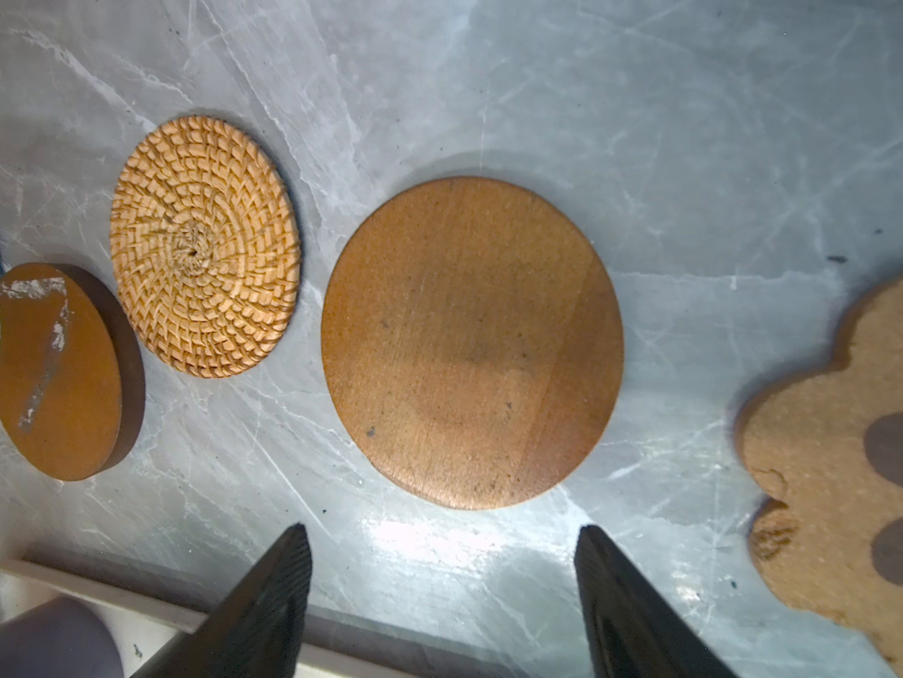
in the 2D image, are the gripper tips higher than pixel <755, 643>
yes
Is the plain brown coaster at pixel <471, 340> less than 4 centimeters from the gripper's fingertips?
no
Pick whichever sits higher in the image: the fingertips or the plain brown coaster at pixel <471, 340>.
the plain brown coaster at pixel <471, 340>
